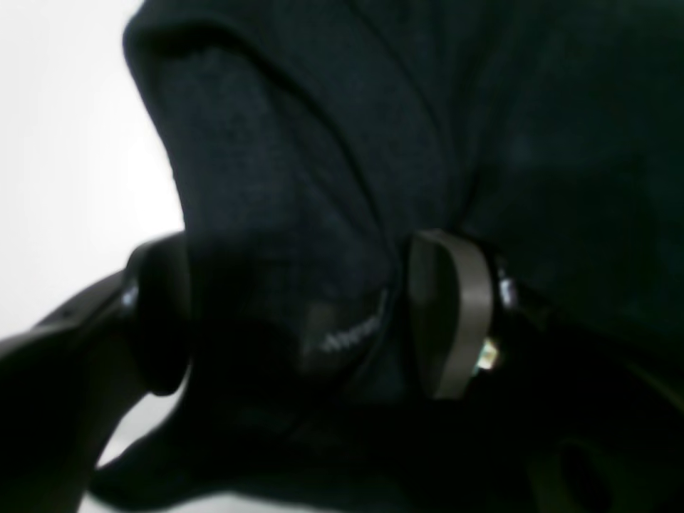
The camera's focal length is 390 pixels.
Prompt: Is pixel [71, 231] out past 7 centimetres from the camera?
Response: Yes.

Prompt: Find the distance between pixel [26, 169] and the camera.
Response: Roughly 15.3 centimetres.

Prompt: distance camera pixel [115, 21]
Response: Roughly 12.7 centimetres.

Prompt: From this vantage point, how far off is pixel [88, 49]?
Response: Roughly 13.1 centimetres.

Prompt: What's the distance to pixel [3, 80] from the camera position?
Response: Roughly 14.2 centimetres.

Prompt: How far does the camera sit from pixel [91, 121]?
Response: Roughly 14.0 centimetres.

